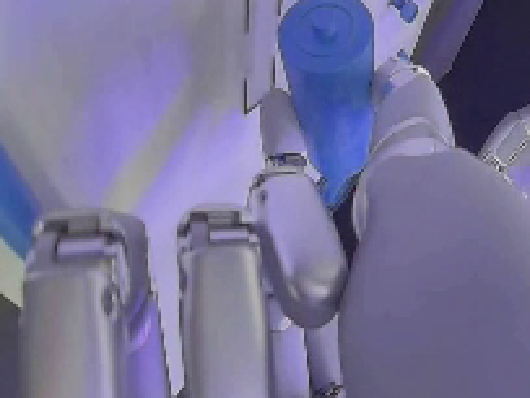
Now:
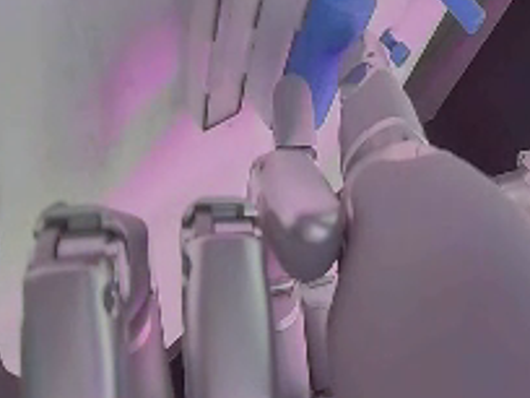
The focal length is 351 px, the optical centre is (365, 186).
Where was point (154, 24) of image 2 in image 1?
[193, 29]
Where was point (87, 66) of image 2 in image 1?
[140, 76]
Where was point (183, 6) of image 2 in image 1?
[215, 8]
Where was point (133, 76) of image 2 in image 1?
[180, 77]
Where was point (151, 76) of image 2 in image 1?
[195, 74]
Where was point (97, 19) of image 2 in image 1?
[146, 35]
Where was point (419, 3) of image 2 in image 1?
out of view
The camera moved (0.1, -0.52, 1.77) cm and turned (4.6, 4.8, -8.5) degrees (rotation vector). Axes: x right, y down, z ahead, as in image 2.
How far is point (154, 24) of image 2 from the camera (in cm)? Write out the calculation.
Same point in image 1: (193, 29)
Lens distortion: too large to triangulate
Depth ≈ 9.2 cm
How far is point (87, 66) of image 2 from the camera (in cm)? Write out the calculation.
Same point in image 1: (140, 76)
Lens distortion: too large to triangulate
Depth ≈ 8.0 cm
